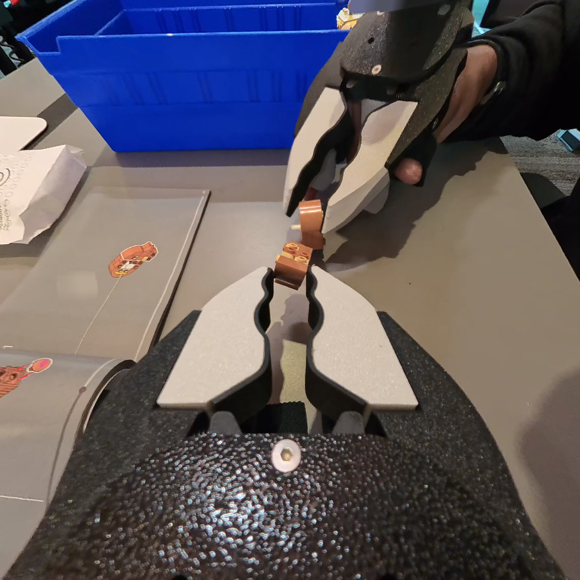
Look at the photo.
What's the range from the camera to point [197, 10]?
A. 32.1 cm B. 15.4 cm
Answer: A. 32.1 cm
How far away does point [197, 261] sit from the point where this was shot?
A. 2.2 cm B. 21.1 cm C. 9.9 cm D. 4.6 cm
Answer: B. 21.1 cm
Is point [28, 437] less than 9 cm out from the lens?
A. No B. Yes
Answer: A. No
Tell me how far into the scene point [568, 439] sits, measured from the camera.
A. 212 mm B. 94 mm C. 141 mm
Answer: C. 141 mm
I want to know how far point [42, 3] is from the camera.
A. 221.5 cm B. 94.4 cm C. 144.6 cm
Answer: C. 144.6 cm
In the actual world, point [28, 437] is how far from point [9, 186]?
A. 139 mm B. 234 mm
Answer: B. 234 mm
